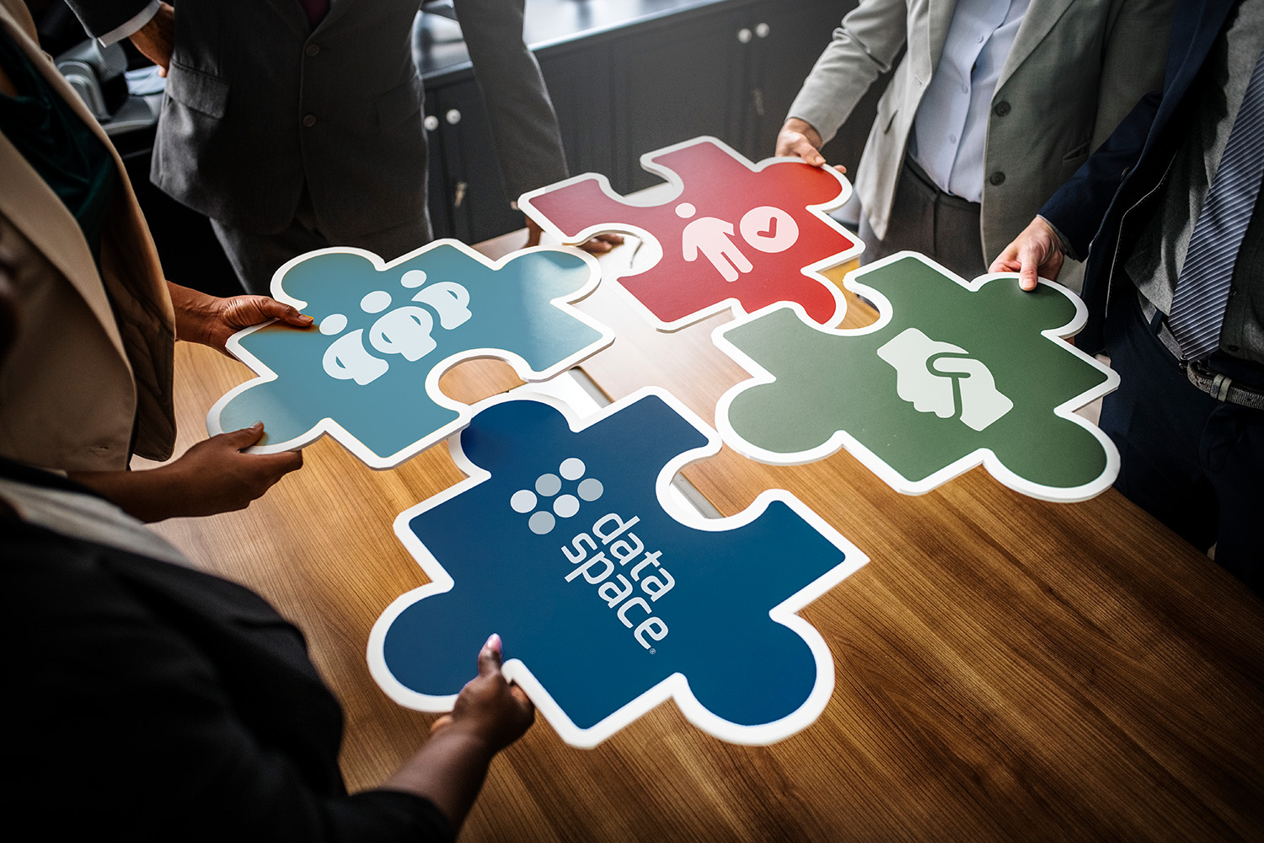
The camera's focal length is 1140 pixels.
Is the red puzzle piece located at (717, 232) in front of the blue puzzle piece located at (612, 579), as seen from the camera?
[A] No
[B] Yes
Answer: A
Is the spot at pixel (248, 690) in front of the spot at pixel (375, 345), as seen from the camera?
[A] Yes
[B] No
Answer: A
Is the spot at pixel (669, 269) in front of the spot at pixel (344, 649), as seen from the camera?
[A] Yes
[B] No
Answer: B
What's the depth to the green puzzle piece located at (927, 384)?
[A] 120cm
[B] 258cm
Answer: A
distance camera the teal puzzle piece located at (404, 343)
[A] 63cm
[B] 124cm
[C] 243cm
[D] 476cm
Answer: B
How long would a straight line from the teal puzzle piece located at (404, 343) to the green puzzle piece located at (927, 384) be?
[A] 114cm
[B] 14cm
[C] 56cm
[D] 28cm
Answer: C
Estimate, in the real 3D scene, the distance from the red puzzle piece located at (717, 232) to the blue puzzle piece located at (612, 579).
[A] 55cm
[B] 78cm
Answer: A
